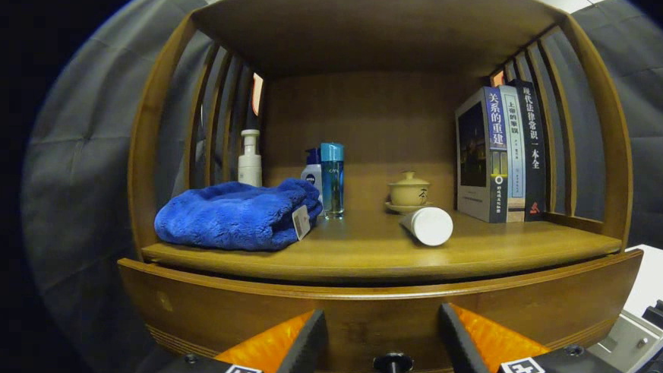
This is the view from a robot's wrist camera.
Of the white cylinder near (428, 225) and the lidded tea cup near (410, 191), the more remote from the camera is the lidded tea cup.
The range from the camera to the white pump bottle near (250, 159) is 45.8 cm.
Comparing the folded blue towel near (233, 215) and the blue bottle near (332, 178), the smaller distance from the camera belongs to the folded blue towel.
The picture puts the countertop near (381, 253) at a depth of 20.8 cm.
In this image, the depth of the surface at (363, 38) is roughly 40.8 cm.
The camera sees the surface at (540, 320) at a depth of 11.0 cm.
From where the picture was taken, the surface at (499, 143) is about 30.8 cm away.
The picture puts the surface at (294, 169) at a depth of 58.1 cm.
